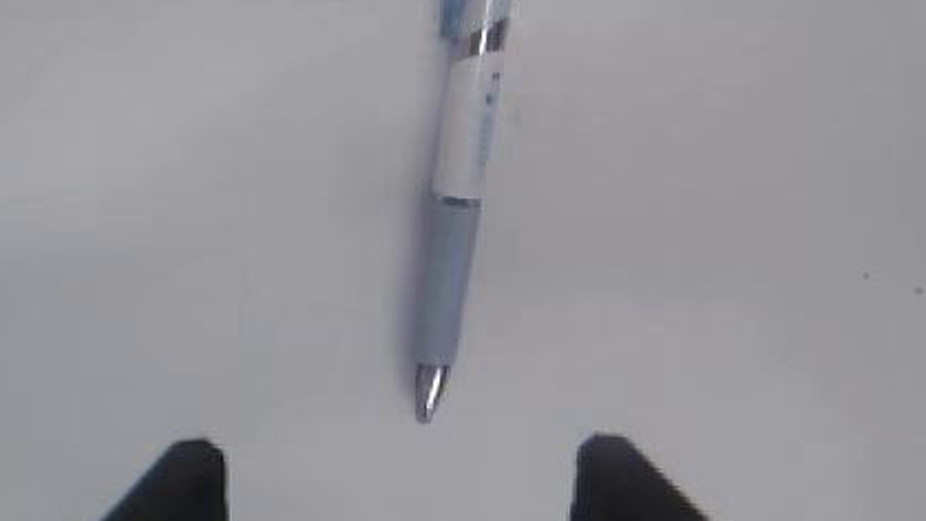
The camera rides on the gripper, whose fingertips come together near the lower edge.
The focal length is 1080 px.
How far ahead along the tool axis is the pen at pixel column 469, row 91 from the TCP in mm? A rough figure will do. Digits only.
=> 131
am i left of the pen at pixel column 469, row 91
=> yes
Do the fingers need to come up or go down in the wrist cam's view to aim at the pen at pixel column 469, row 91?
=> up
